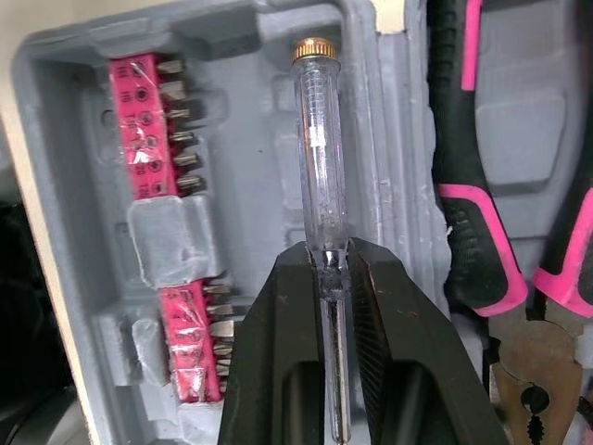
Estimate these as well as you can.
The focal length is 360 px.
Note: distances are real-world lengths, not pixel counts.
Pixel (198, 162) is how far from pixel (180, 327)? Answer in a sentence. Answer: The Euclidean distance from pixel (180, 327) to pixel (198, 162) measures 0.057 m.
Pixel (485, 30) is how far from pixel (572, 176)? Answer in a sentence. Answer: The Euclidean distance from pixel (572, 176) to pixel (485, 30) measures 0.050 m.
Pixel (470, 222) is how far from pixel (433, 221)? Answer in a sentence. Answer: The Euclidean distance from pixel (433, 221) to pixel (470, 222) measures 0.011 m.
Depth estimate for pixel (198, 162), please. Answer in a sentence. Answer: Looking through the camera, pixel (198, 162) is about 0.125 m away.
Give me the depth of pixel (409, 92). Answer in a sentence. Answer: Looking through the camera, pixel (409, 92) is about 0.104 m away.
